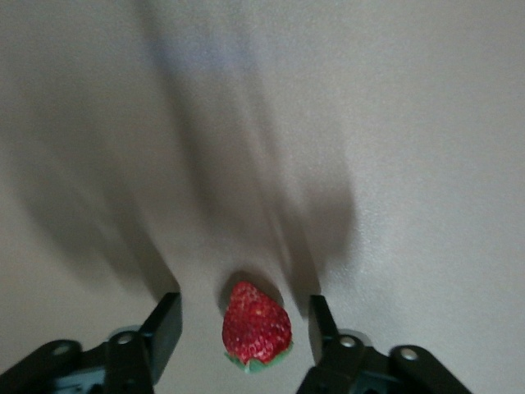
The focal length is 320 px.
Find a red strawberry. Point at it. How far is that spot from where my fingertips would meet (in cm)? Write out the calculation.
Where the fingertips would meet: pixel (245, 320), depth ≈ 16.4 cm
Red strawberry: pixel (255, 332), depth ≈ 13.2 cm
Ahead = object depth − fingertip depth = 13.2 − 16.4 = -3.2 cm
Right of the fingertips ≈ 0.6 cm
Down from the fingertips ≈ -0.7 cm
Total distance = √(ahead² + right² + down²) = √((-3.2)² + 0.6² + (-0.7)²) = 3.3 cm
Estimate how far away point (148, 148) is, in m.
0.126
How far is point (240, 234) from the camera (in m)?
0.139
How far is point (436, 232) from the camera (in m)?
0.139
